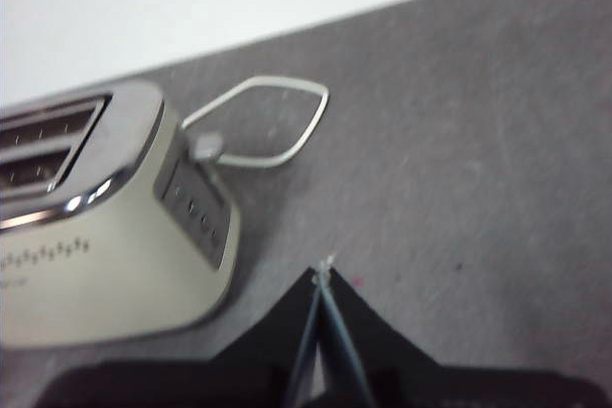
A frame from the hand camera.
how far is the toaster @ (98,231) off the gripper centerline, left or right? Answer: That's 14.9 cm to the left.
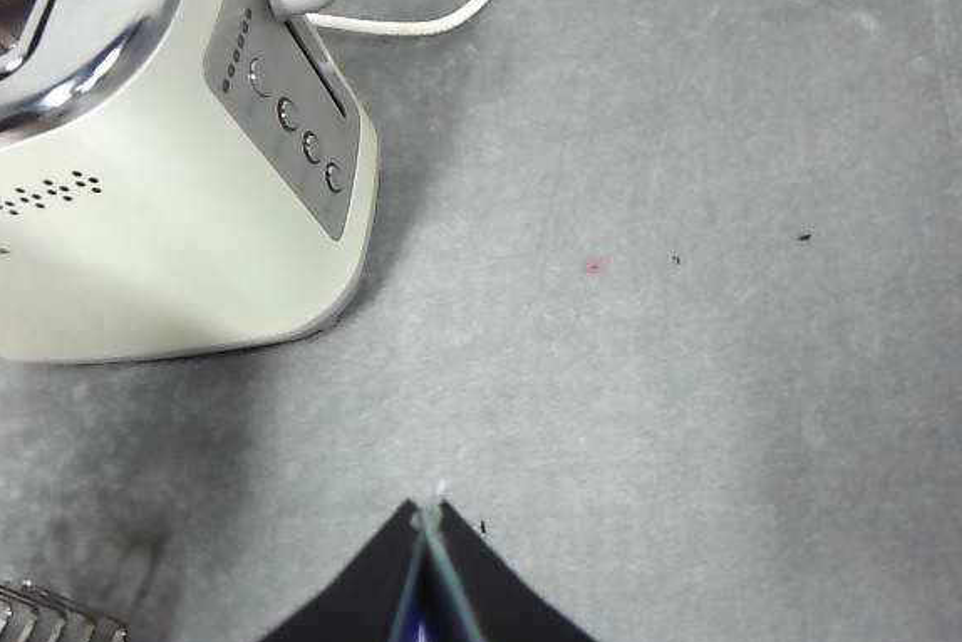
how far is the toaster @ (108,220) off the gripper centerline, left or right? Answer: That's 12.5 cm to the left.
